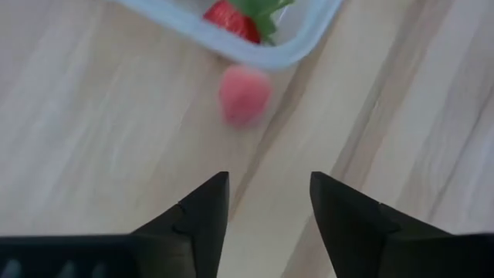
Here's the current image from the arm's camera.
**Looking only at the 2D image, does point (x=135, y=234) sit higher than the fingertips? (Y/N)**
N.

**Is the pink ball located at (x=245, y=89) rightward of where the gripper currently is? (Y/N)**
N

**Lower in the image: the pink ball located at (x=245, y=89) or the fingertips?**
In the image, the fingertips appear lower than the pink ball located at (x=245, y=89).

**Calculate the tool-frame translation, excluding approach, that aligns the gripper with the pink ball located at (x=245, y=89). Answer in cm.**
Shift 1.2 cm left and 3.8 cm up.

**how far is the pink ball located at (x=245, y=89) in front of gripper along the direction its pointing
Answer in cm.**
The pink ball located at (x=245, y=89): 2.5 cm.

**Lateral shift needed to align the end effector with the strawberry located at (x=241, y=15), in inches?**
Estimate: 0.5 in left.

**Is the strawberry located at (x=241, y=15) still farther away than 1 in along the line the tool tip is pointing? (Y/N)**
Y

